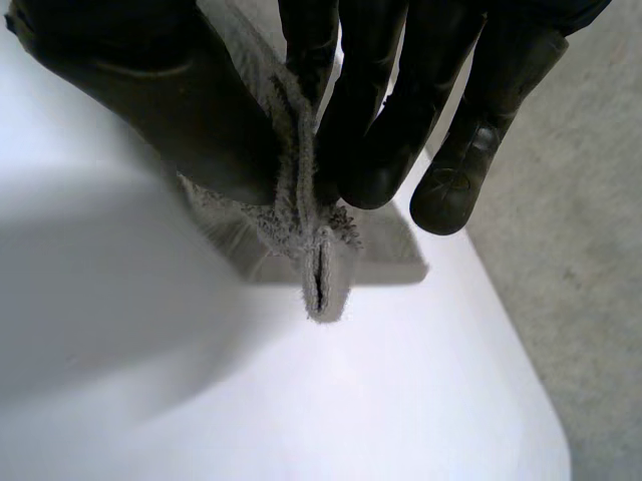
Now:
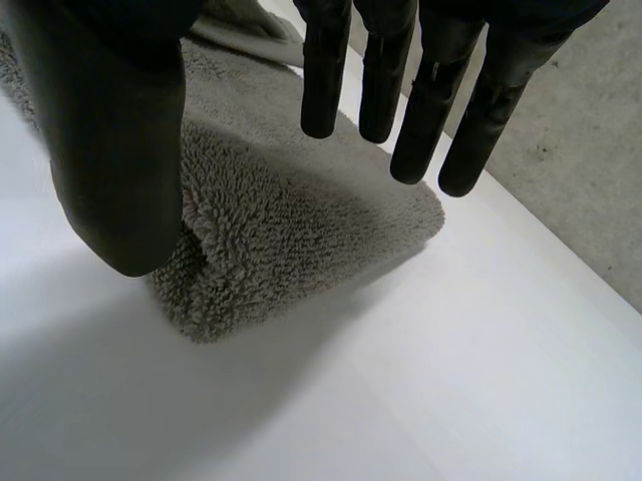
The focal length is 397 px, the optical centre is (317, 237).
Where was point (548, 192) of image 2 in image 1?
[479, 206]
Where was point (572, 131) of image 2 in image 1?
[517, 157]
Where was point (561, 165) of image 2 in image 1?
[498, 185]
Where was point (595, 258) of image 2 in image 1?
[498, 275]
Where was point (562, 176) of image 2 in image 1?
[495, 195]
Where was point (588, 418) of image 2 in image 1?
[408, 372]
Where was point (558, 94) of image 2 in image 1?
[517, 120]
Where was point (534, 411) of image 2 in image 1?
[359, 346]
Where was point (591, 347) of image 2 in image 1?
[448, 332]
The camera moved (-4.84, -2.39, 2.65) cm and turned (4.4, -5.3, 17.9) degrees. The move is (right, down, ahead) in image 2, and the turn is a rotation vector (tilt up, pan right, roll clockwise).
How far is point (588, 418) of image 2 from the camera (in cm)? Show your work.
Same point in image 1: (408, 372)
Lens distortion: small
Corrected for the turn = (408, 372) rotated by (-4.4, 5.3, -17.9) degrees = (495, 368)
Disparity in x = 495 - 588 = -93 px
Pixels from centre = 495 - 317 = 178 px
Depth = (focal length * move right - pixels from centre * move ahead) / disparity = (397 * (-4.84) - 178 * 2.65) / (-93) = (-1921.48 - 471.7) / (-93) = -2393.18 / (-93) = 25.7 cm
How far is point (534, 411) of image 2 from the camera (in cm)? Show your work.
Same point in image 1: (359, 346)
Lens distortion: small
Corrected for the turn = (359, 346) rotated by (-4.4, 5.3, -17.9) degrees = (435, 356)
Disparity in x = 435 - 534 = -99 px
Pixels from centre = 435 - 317 = 118 px
Depth = (focal length * move right - pixels from centre * move ahead) / disparity = (397 * (-4.84) - 118 * 2.65) / (-99) = (-1921.48 - 312.7) / (-99) = -2234.18 / (-99) = 22.6 cm
